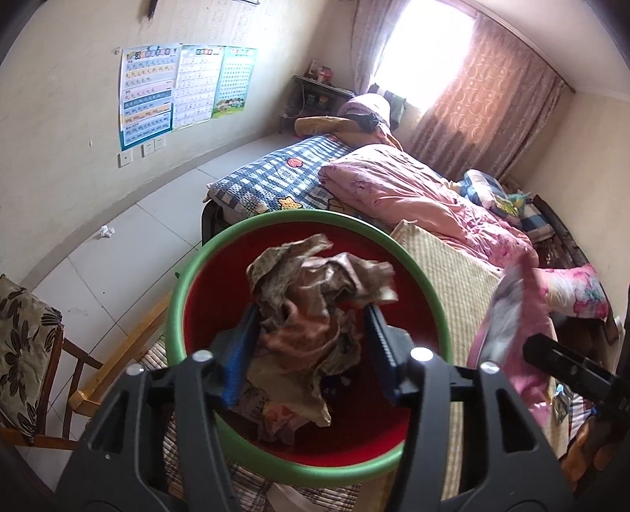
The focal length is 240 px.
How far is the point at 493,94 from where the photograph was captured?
170.0cm

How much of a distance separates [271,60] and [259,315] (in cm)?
234.8

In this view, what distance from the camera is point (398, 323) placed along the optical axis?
0.832 feet

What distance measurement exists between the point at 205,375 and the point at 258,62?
221.0 centimetres

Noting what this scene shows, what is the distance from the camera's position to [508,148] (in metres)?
1.926

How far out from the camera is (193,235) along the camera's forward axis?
4.132 feet

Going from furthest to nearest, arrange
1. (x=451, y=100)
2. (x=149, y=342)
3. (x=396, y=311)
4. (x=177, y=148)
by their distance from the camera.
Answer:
(x=451, y=100)
(x=177, y=148)
(x=149, y=342)
(x=396, y=311)

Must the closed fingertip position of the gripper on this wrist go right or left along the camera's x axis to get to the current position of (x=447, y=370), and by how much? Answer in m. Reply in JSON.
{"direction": "right", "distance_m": 0.045}

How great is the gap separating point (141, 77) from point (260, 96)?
4.333 ft

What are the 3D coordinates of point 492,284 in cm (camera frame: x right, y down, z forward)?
(36.3, 7.6, 39.0)

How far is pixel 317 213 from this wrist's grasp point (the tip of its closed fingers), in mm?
137

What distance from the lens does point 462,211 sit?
1255mm

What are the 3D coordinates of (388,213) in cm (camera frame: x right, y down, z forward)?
(29.5, -13.5, 92.6)

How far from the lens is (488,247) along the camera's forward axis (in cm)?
110.8

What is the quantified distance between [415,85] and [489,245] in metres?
2.064

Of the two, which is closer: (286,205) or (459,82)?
(286,205)

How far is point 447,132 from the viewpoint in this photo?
2.215 meters

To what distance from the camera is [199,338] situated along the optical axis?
0.183 meters

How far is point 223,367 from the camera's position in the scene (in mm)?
71

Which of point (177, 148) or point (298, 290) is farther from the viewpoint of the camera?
point (177, 148)

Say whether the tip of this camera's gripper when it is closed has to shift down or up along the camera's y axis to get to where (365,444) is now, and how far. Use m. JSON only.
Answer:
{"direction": "down", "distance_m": 0.129}

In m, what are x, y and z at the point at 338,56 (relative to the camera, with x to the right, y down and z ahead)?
(0.282, -2.237, 2.182)

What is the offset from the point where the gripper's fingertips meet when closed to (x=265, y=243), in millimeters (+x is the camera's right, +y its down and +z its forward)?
(-48, -38, 109)

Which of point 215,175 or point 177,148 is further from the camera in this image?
point 215,175

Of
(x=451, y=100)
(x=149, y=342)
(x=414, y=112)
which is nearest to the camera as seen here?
(x=149, y=342)

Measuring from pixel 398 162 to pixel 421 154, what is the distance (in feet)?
5.341

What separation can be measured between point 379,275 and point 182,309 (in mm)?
124
